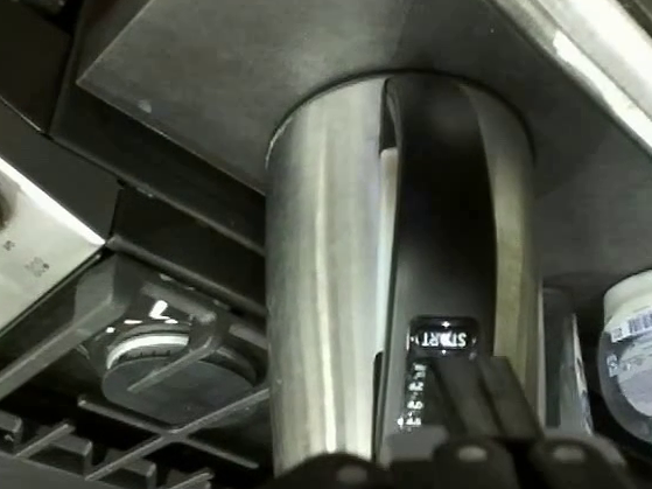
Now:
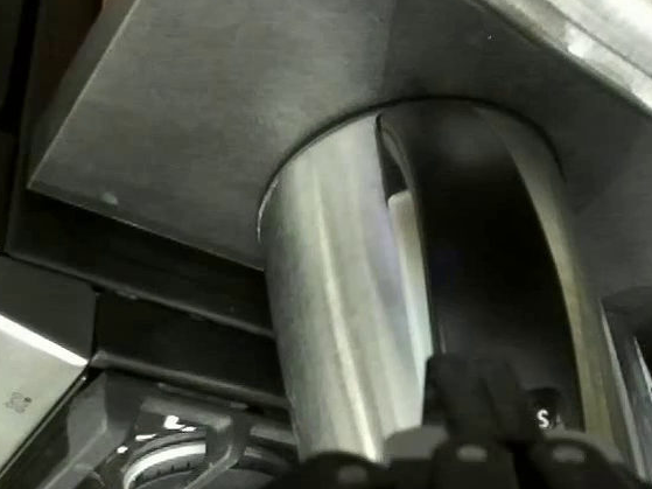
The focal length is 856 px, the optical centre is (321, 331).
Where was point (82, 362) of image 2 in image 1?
[99, 241]
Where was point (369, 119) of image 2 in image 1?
[379, 81]
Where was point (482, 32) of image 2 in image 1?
[486, 25]
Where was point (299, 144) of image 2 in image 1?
[315, 90]
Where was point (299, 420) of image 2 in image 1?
[273, 322]
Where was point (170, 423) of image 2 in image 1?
[158, 311]
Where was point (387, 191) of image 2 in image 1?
[382, 145]
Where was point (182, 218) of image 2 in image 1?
[203, 135]
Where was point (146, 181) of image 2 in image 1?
[179, 97]
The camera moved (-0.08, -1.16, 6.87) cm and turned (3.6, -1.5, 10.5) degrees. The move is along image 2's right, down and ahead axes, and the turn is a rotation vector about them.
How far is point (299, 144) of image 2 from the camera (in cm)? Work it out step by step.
In image 1: (315, 90)
Lens distortion: small
Corrected for the turn = (315, 90) rotated by (-3.6, 1.5, -10.5) degrees = (299, 150)
Shift in y = 150 − 144 = 6 px, too small to triangulate
Depth by eye ≈ 39.2 cm
